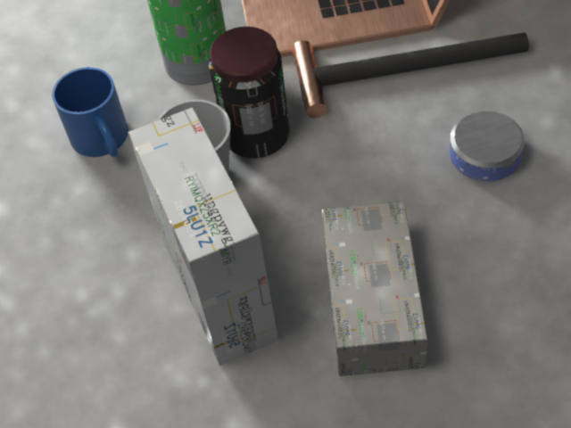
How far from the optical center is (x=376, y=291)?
1.005m

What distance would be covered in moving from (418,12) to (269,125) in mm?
295

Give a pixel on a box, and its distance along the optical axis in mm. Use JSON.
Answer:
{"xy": [374, 290], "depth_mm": 1006}

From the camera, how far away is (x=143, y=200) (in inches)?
46.33

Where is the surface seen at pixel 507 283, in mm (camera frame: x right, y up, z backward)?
(241, -75, -1074)

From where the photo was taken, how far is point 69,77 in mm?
1195

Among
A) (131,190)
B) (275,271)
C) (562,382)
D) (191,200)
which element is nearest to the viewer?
(191,200)

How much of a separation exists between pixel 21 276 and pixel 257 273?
1.102 feet

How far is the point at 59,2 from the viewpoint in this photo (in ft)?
4.547

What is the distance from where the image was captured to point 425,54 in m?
1.241

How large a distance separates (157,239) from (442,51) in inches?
16.92

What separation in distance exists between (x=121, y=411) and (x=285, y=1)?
1.992ft

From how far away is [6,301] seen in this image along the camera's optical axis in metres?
1.110

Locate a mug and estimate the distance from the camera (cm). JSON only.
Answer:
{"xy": [94, 124], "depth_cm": 117.2}

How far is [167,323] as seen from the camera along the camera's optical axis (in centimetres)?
107.8

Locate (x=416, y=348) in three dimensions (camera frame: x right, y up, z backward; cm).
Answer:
(13.0, -13.4, -98.5)

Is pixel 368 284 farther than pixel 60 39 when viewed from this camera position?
No

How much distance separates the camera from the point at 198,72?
1.257 metres

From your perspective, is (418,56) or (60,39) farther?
(60,39)
